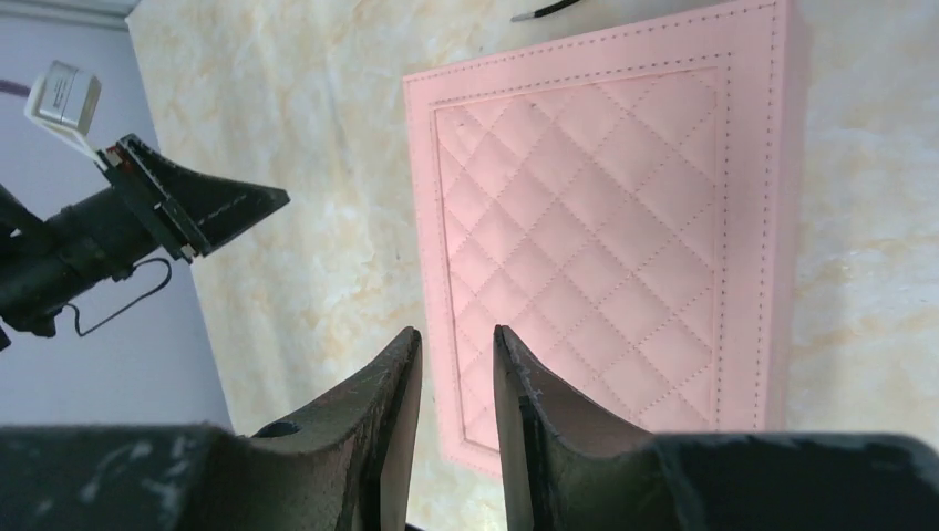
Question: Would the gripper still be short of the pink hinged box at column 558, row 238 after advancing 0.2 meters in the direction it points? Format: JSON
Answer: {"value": false}

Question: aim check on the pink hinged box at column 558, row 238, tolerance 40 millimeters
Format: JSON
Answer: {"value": false}

